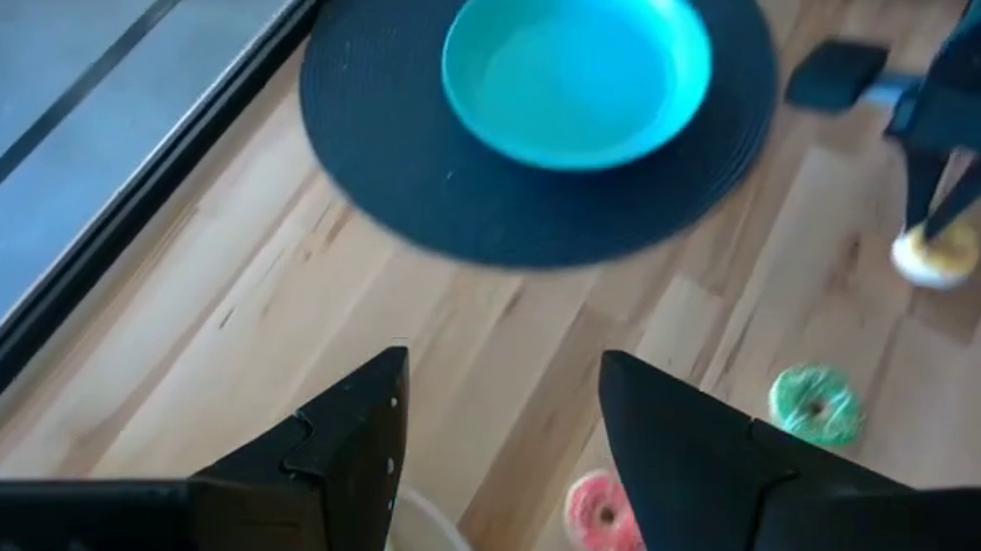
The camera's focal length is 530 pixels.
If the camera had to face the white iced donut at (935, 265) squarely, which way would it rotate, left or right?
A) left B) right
B) right
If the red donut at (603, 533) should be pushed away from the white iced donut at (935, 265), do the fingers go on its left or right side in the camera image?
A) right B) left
A) right
